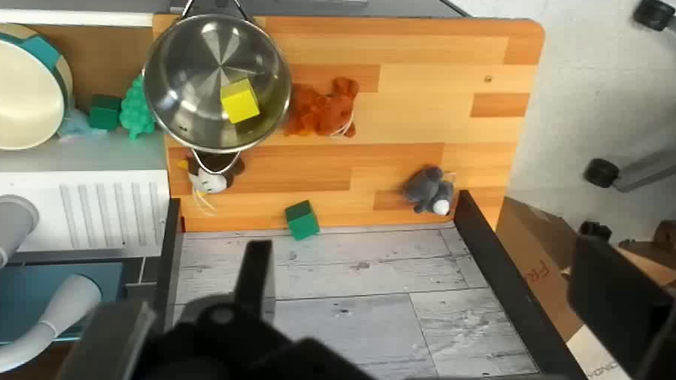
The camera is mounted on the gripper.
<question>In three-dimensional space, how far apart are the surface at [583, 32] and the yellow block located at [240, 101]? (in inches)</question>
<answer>Straight line: 37 in.</answer>
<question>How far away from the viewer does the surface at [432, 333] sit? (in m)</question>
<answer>About 0.54 m.</answer>
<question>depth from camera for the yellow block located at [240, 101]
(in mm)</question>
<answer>Looks like 541 mm.</answer>
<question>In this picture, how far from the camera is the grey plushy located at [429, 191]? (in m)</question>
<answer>It's roughly 0.63 m from the lens.</answer>
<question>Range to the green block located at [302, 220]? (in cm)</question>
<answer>Looks like 64 cm.</answer>
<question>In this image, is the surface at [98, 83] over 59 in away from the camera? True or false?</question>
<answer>false</answer>
